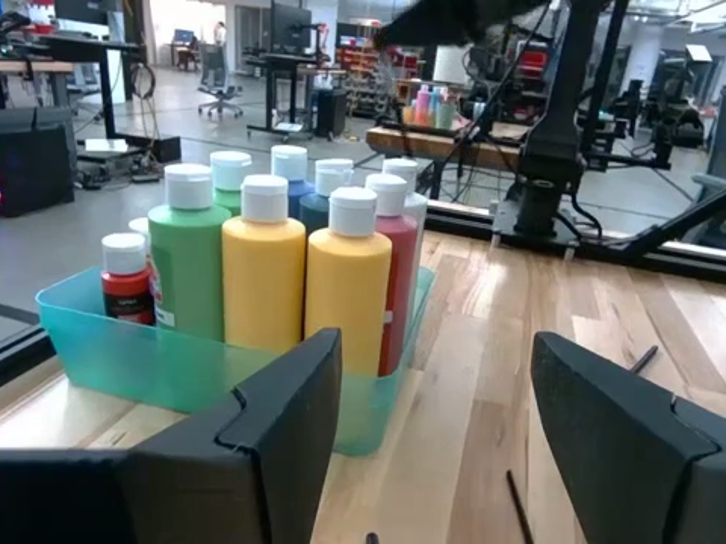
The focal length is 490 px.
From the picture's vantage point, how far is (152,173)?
12.507 feet

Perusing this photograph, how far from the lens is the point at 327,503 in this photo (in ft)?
0.973

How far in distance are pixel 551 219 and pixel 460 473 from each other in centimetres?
51.1

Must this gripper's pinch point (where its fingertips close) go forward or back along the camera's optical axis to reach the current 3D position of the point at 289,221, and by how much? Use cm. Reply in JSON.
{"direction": "forward", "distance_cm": 20.2}

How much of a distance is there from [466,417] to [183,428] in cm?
34.4

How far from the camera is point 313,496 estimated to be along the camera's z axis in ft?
0.276

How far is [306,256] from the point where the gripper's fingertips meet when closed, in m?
0.208

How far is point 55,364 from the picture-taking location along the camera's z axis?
407 mm

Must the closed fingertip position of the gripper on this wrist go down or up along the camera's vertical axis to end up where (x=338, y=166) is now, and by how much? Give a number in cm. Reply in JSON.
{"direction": "up", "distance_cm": 9.5}

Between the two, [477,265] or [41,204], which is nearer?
[477,265]

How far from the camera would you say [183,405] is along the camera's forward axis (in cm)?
35.5

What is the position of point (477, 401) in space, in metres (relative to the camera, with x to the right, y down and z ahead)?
(0.095, 0.107, 0.399)

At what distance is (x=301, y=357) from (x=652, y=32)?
13.469ft

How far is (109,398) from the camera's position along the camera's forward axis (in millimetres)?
371

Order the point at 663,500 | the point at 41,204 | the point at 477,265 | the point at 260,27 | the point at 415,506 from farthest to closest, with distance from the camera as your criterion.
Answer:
the point at 260,27 → the point at 41,204 → the point at 477,265 → the point at 415,506 → the point at 663,500

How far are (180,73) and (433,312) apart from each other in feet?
16.738

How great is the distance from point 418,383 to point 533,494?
0.136 meters

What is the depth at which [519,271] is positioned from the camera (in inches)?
26.34

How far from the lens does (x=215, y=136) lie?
13.752ft

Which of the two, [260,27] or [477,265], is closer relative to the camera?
[477,265]

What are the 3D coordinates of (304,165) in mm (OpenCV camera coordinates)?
(-44, -83, 385)

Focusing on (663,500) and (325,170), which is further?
(325,170)

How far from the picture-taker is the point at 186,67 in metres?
4.837

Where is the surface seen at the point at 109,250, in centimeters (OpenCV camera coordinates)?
(-18.0, -1.6, 36.0)

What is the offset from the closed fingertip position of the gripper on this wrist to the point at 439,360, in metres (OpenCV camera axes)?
(0.054, 0.062, 0.344)

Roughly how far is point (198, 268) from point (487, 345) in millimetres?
293

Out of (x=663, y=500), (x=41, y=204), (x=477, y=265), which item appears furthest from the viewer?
(x=41, y=204)
